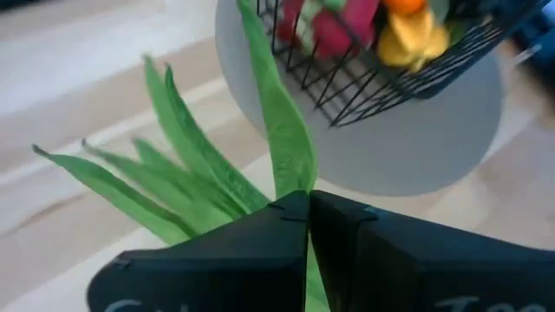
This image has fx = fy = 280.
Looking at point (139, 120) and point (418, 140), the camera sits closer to point (139, 120).
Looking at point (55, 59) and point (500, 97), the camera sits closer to point (55, 59).
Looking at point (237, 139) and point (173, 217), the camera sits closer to point (173, 217).
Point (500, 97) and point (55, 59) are 529 millimeters apart.
